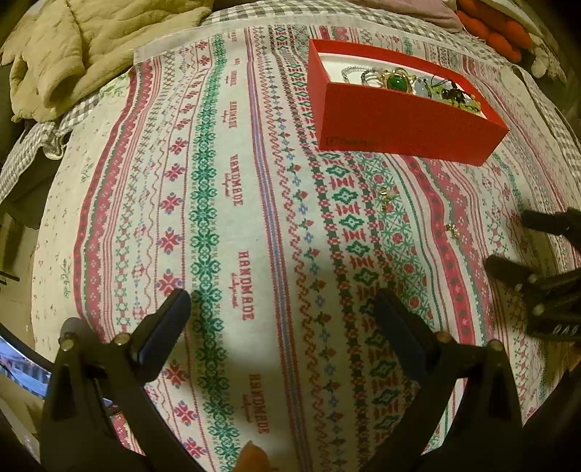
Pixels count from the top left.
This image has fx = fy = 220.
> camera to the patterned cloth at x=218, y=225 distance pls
approx. 13.8 cm
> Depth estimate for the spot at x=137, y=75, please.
approx. 23.8 cm
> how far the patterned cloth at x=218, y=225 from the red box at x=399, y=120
approx. 14.2 cm
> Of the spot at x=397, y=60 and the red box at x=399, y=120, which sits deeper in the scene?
the spot at x=397, y=60
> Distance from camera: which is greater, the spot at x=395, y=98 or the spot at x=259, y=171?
the spot at x=259, y=171
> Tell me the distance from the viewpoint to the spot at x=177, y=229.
approx. 13.8 cm
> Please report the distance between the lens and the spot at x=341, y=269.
approx. 12.3 cm
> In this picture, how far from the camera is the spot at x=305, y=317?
approx. 11.4 cm
